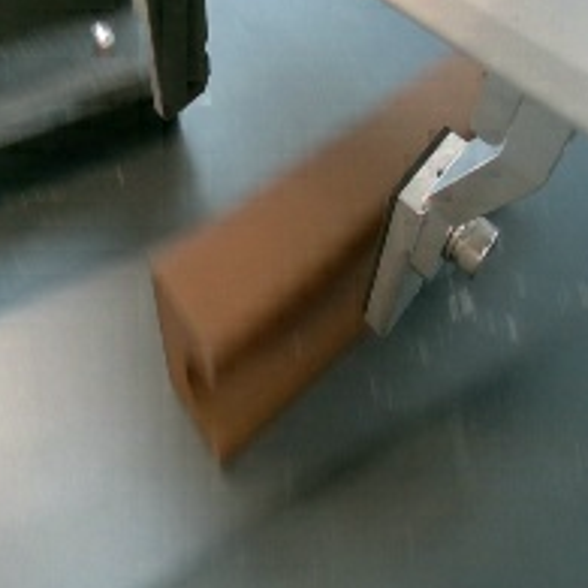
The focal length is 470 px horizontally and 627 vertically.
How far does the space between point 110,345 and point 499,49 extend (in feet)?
0.44

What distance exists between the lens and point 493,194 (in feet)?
0.32

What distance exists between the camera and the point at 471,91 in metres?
0.17

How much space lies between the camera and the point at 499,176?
9.4 cm

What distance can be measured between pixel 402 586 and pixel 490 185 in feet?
0.21

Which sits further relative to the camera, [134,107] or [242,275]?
[134,107]

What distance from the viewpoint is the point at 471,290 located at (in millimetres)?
181

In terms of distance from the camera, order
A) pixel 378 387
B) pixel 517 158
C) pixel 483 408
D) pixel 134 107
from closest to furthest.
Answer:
pixel 517 158, pixel 483 408, pixel 378 387, pixel 134 107

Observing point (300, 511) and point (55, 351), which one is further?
point (55, 351)

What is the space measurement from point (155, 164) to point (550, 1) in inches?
6.59

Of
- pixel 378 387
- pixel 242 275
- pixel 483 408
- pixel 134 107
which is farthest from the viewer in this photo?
pixel 134 107

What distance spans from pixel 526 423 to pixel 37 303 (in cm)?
15.9

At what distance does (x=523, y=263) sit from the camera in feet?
0.62

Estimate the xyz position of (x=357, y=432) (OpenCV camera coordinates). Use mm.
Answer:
(20, 33, 151)

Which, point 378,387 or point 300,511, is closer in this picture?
point 300,511

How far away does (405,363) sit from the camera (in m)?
0.16

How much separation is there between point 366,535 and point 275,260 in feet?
0.17

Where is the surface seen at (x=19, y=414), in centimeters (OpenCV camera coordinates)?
(-8.8, 2.9, 14.3)

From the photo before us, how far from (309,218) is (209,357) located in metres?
0.04

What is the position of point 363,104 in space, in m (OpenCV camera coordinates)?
(0.033, -0.069, 0.230)

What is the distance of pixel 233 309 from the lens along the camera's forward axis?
0.11 metres

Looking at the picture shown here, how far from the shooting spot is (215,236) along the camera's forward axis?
11.9 centimetres

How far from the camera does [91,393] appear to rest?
0.15m
